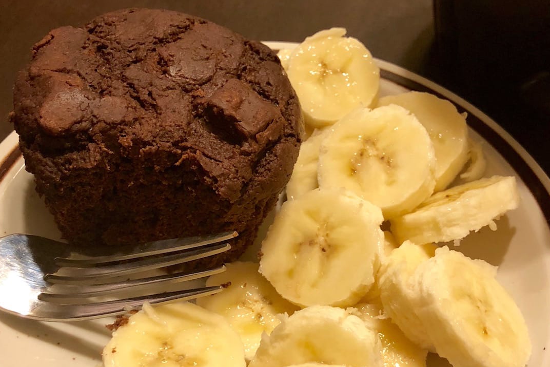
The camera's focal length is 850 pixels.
Find out if the chocolate muffin at (156,128) is farther than 32 cm from the camera
True or false? -> False.
Please estimate how far the point at (525,323) lies from the chocolate muffin at (156,128). (in centimeters) Leave out the unit. -> 10.6
How far into the scene is the fork tine at (120,305), counting from the camera in centimeters? Leave out the unit. -> 21.6
Checking: how far is the fork tine at (120,305) from the point at (44,121) in centimeters? Leave out the unit. -> 4.9
How far is it from the point at (458,343) over to the point at (423,248) in centimeters? Leave out the unit. -> 3.8
What depth would a depth sensor at the camera report for the point at (525,323) in centimeters? Leave out the unit. -> 21.8
please estimate depth for the point at (458,343)
(in centimeters) Leave out the unit. -> 20.2
What distance is the point at (423,248) from the camera at in centimeters? Leave out the unit. -> 23.0
